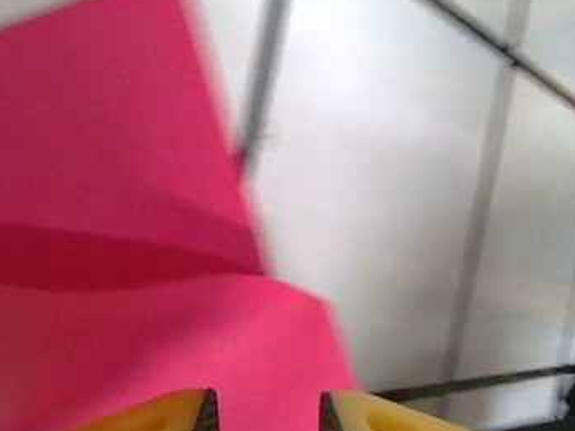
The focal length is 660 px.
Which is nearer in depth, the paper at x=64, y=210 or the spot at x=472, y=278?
paper at x=64, y=210
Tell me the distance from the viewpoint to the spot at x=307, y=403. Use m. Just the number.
0.142
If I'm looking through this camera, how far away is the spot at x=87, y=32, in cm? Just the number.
9.3
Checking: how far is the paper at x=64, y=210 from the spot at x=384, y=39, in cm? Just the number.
8.5
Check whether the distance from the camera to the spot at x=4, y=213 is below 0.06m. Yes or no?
No
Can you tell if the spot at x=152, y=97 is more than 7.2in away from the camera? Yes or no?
No
